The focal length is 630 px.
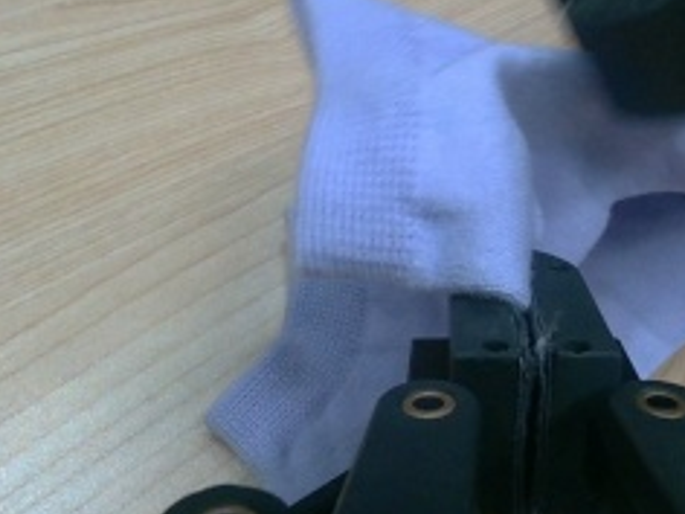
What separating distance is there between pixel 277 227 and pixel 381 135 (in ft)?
0.311

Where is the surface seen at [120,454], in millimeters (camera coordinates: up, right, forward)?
(-41, -45, 136)

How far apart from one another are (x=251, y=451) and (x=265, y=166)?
8.4 centimetres

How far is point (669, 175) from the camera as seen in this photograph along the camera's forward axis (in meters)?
0.150

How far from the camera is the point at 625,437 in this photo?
2.35 inches

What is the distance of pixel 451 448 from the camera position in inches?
2.37

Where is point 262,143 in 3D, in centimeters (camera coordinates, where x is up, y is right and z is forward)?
(3.2, -2.2, 18.9)

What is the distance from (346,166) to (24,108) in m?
0.147

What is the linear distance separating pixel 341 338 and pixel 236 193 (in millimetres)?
56

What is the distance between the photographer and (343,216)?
74 mm

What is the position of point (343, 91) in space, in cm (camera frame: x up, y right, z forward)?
(2.2, 0.1, 8.8)

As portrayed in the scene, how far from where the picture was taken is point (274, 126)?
0.637 feet

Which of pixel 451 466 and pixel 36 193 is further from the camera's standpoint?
pixel 36 193

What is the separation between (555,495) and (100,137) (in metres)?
0.159

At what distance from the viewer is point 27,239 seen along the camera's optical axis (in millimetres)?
167

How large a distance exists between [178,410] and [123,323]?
0.085ft

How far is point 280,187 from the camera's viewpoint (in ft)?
0.591

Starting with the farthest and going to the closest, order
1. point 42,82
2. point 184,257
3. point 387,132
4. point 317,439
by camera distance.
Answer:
point 42,82, point 184,257, point 317,439, point 387,132

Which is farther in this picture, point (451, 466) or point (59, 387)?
point (59, 387)

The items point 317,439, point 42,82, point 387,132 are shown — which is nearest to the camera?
point 387,132

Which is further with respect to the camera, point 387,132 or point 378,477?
point 387,132

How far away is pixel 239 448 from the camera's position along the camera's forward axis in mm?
132

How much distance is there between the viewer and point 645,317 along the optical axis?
0.511 feet
